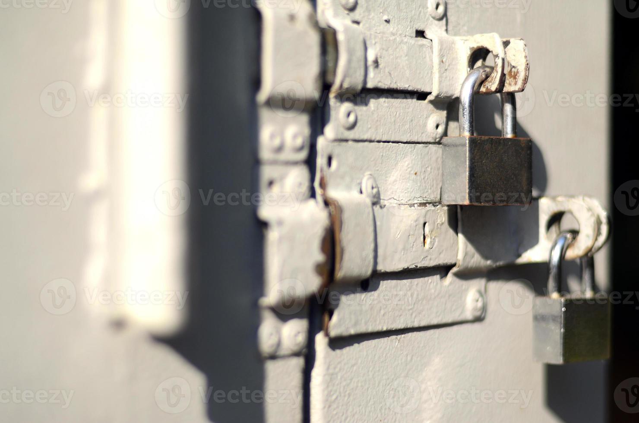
Width across the square padlock at (486, 156), please.
A: 4.8 centimeters B: 9.8 centimeters
-> A: 4.8 centimeters
Is the breadth of the metal loop ring at (469, 104) smaller than 7 centimeters?
A: No B: Yes
-> B: Yes
Work out how far the metal bracket at (404, 303) is from the camera's viewpoint.
A: 25.3 centimeters B: 54.8 centimeters
-> B: 54.8 centimeters
Distance between the metal bracket at (404, 303) and the square padlock at (486, 156) please
A: 6.5 centimeters B: 9.1 centimeters
-> B: 9.1 centimeters
Could you estimate how far the metal loop ring at (469, 104) is from the camera?
A: 88.2 centimeters B: 143.8 centimeters C: 54.0 centimeters D: 33.1 centimeters
-> C: 54.0 centimeters
